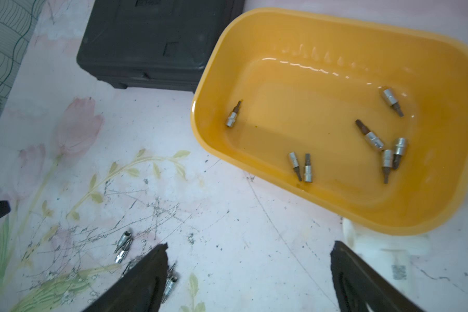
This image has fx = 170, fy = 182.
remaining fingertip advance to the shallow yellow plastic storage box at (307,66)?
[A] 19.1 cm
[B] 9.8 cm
[A] 19.1 cm
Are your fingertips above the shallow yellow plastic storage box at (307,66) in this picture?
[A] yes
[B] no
[B] no
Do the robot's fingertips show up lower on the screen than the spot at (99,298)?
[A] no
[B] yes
[A] no
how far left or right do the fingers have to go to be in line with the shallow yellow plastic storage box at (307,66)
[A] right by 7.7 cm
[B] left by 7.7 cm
[A] right by 7.7 cm
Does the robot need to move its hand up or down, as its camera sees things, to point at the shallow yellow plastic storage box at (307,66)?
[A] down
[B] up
[B] up
